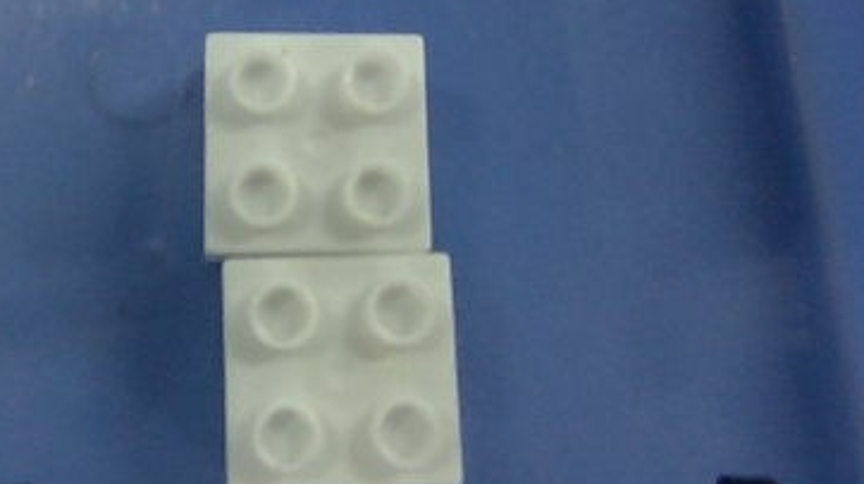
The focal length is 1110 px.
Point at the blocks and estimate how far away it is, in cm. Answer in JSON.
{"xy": [330, 265], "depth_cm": 15.3}
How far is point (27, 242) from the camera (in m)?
0.17
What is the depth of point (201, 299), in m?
0.17
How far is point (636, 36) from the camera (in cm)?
18.3
